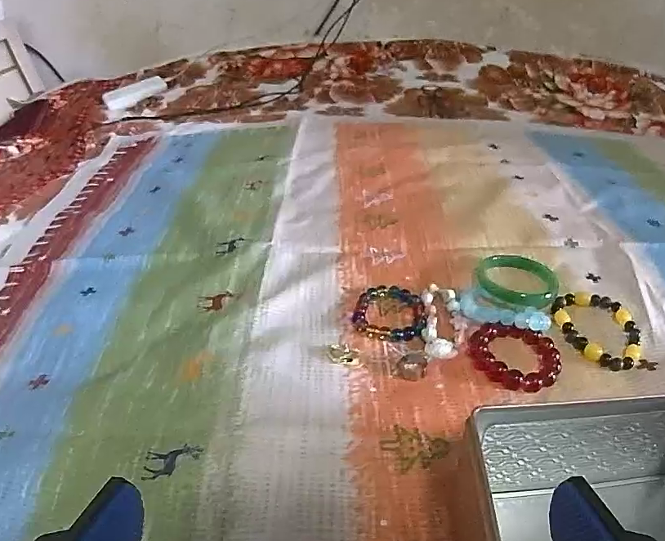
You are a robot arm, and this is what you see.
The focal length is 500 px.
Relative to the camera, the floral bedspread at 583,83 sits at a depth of 37.6 inches.
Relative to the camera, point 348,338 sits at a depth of 14.2 inches.
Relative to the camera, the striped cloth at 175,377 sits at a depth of 12.8 inches.
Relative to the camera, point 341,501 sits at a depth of 9.5 inches.
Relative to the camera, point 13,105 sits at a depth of 40.1 inches.
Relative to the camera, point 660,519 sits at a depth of 8.1 inches.
